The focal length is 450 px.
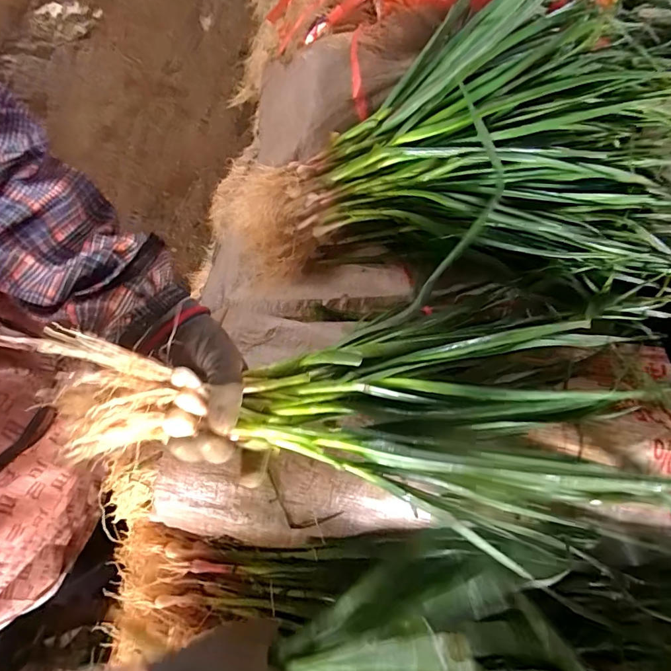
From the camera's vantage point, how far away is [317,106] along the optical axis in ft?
2.29

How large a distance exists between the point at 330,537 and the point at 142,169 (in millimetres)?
1454

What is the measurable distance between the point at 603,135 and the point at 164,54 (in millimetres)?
1661

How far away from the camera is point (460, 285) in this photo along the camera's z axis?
60.0 centimetres

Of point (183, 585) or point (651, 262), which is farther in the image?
point (651, 262)

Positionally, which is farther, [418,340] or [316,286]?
[316,286]

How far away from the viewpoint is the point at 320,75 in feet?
2.34

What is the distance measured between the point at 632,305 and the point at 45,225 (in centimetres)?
63.6

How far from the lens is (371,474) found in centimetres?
38.9

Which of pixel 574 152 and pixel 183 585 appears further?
pixel 574 152

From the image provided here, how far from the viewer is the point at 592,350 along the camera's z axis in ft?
1.74

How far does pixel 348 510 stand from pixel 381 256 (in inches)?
13.60

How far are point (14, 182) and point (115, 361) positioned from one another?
0.451 feet

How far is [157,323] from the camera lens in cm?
35.1

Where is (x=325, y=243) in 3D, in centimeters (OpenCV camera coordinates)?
(-1.5, -13.2, 65.1)

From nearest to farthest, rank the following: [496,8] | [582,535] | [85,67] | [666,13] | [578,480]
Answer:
[578,480] → [582,535] → [496,8] → [666,13] → [85,67]

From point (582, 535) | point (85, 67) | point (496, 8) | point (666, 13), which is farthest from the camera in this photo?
point (85, 67)

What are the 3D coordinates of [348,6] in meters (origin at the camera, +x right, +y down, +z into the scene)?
(0.022, -0.565, 0.773)

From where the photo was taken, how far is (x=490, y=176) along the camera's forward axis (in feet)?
1.86

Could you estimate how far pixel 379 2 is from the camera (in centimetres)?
75.2

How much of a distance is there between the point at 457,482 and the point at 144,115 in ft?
5.46

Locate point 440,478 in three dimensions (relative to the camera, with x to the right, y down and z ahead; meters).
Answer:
(0.094, 0.129, 0.417)

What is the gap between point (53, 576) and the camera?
23.77 inches
